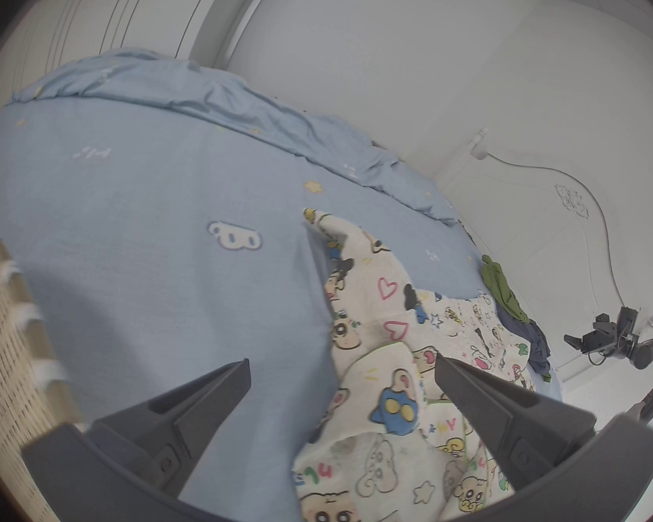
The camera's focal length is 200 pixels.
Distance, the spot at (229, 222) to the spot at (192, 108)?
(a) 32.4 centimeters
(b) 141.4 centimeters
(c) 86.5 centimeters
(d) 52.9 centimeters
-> a
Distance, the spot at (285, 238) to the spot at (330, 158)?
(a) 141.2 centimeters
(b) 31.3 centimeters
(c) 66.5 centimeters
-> b
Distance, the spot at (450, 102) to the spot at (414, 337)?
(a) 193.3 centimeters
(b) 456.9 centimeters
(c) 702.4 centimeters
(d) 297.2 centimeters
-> a
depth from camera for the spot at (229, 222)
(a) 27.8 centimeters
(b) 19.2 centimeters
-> b
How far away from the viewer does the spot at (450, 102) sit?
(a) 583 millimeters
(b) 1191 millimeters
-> b
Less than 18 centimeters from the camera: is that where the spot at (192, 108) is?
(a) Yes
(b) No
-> b
